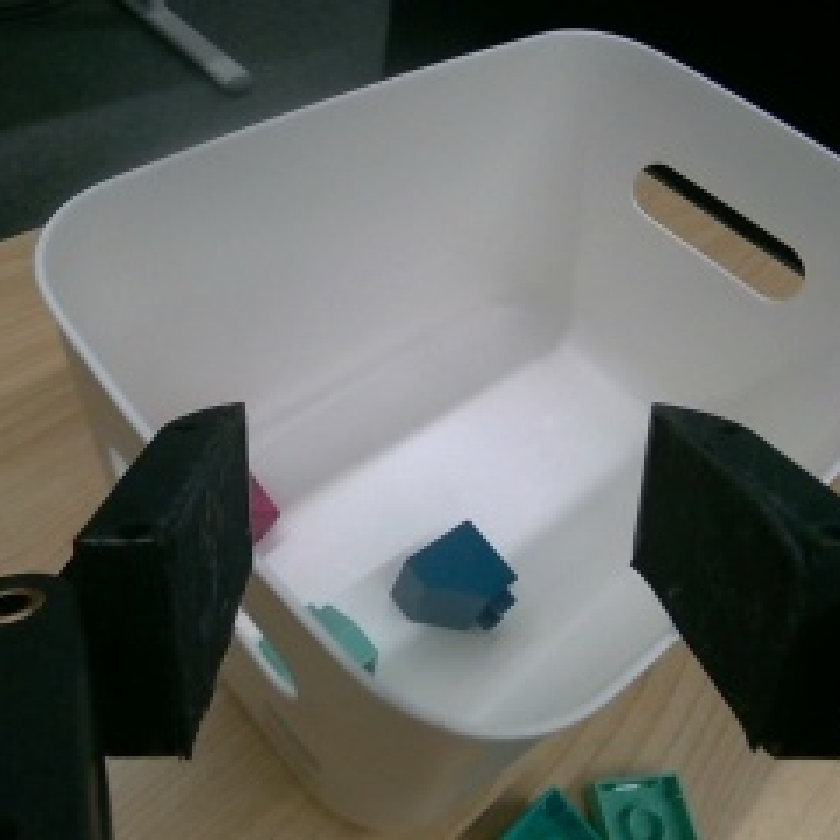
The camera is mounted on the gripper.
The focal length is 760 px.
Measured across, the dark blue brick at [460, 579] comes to 4.1 centimeters.
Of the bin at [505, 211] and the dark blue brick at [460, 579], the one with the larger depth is the bin.
